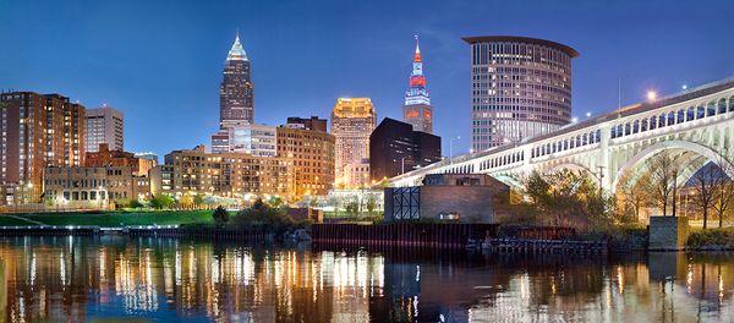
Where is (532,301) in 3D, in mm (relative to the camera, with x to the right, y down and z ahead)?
(7978, 6742, 38250)

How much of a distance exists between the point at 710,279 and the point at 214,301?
2907 cm

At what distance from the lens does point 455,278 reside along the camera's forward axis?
50438 mm

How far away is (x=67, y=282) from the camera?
50062mm

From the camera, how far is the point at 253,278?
51406 millimetres

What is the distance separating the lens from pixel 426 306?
37062 millimetres

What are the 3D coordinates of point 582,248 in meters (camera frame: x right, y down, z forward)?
(21.16, 8.57, 77.88)

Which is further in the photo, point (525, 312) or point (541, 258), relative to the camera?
point (541, 258)

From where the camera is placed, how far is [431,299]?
131 ft

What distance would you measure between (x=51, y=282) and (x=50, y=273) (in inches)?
286

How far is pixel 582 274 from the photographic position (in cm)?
5216

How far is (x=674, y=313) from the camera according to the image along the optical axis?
33750mm

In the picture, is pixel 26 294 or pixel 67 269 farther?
pixel 67 269

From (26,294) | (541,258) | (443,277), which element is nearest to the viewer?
(26,294)

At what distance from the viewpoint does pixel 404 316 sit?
112ft

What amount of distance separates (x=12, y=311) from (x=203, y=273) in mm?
20588

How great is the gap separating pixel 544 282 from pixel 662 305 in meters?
11.3

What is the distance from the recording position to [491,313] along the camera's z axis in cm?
3428

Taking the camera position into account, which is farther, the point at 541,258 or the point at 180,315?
the point at 541,258

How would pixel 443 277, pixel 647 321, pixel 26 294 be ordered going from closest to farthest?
pixel 647 321
pixel 26 294
pixel 443 277

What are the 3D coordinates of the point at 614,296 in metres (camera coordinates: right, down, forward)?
(12.42, 6.78, 39.84)

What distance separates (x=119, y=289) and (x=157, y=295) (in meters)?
4.63

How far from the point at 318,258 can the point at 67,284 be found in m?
26.7
